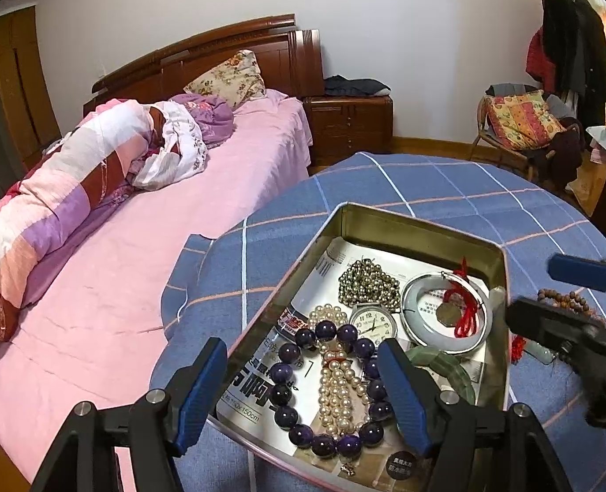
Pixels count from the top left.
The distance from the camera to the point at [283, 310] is 182 millimetres.
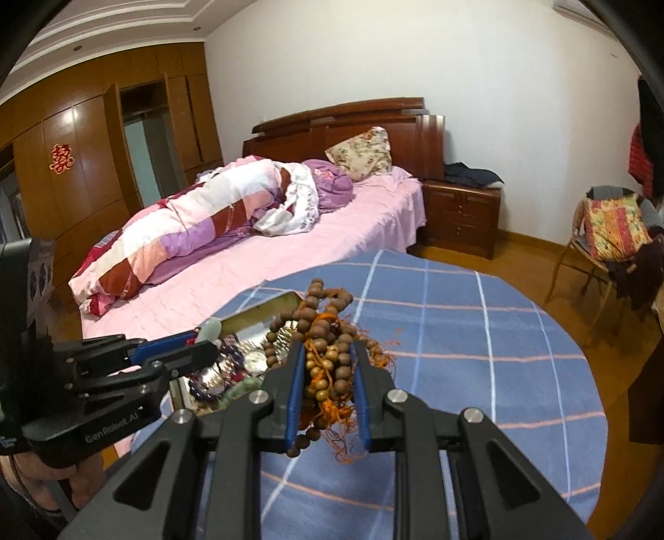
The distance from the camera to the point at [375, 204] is 1220 millimetres.
